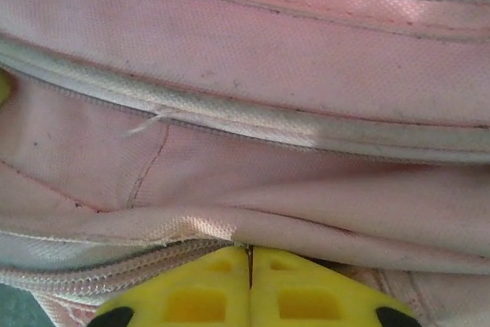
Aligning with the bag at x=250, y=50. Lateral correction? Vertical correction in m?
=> left: 0.001, then up: 0.048
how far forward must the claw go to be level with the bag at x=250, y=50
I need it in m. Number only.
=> 0.017
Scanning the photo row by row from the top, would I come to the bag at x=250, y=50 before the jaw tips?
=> yes
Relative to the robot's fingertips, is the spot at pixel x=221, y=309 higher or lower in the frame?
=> lower
